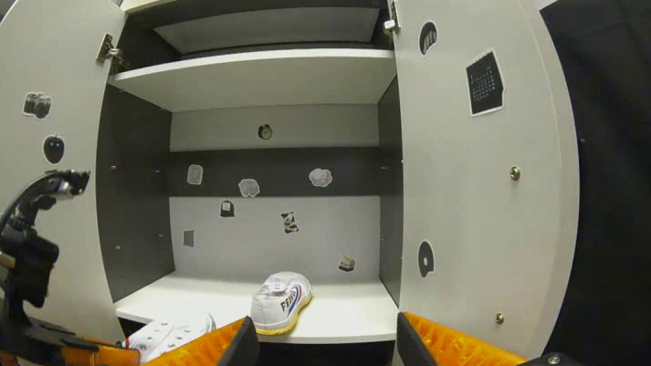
Tell me the distance from the viewpoint to the spot at (368, 57). Use inches. Just the number. 16.5
In three-dimensional space, how far apart are the spot at (249, 175) and the spot at (308, 360), in inches? Just the number. 20.4
What depth would a depth sensor at the camera report for the spot at (230, 203), in inches? Just the number. 26.5
How much extra distance from the camera does the spot at (249, 175) have compared with the spot at (133, 21), in inches? Just the number. 10.3
Depth estimate for the spot at (357, 64), please. Use inches. Just the number. 17.4
how far away is the spot at (230, 203) from the spot at (368, 57)
Use inches. Just the number. 18.9
Estimate the distance from the camera to the spot at (308, 360). Use inches. Just the number. 21.8
I need to know if the spot at (342, 81) is closer than 30 inches to the camera. Yes
